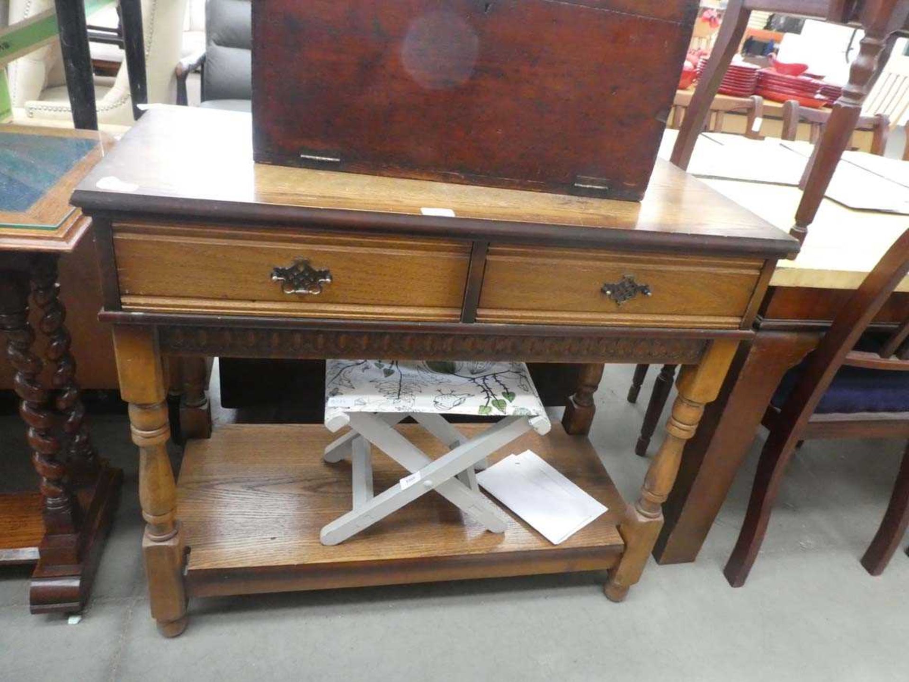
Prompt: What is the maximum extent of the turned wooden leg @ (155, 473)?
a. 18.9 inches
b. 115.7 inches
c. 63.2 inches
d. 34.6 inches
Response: a

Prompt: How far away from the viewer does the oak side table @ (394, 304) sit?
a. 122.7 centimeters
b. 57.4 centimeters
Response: a

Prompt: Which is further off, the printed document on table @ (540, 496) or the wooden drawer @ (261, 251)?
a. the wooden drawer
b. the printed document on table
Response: b

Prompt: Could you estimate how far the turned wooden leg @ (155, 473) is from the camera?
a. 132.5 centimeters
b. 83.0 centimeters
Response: a

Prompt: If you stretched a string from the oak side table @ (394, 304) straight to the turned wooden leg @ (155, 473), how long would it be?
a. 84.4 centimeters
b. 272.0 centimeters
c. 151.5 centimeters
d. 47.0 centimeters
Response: d

